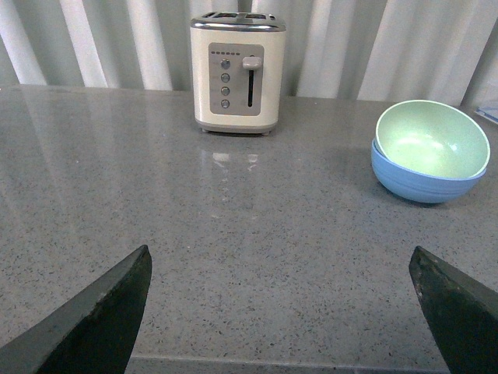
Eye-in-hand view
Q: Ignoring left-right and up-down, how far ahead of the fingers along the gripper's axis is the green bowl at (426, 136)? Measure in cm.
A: 34.6
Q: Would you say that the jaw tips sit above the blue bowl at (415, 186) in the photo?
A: no
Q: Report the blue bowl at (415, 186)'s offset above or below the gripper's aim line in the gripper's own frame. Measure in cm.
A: down by 10.7
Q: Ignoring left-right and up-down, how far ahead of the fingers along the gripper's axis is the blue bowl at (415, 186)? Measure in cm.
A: 23.9
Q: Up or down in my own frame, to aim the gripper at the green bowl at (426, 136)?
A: down
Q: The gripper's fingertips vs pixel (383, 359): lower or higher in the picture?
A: higher
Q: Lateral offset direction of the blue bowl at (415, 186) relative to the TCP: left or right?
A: right
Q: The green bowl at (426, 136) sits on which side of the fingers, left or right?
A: right
